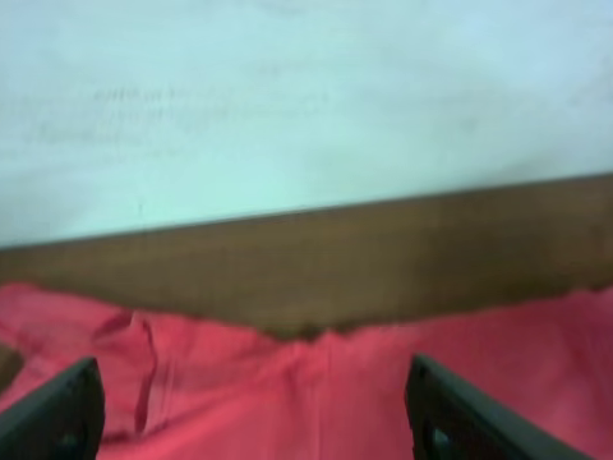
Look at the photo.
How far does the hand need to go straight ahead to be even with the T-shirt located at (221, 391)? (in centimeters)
13.8 centimeters.
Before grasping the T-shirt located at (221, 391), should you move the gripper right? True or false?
False.
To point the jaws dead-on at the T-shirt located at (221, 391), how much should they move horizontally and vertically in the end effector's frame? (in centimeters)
2.5 centimeters left / 15.4 centimeters down.
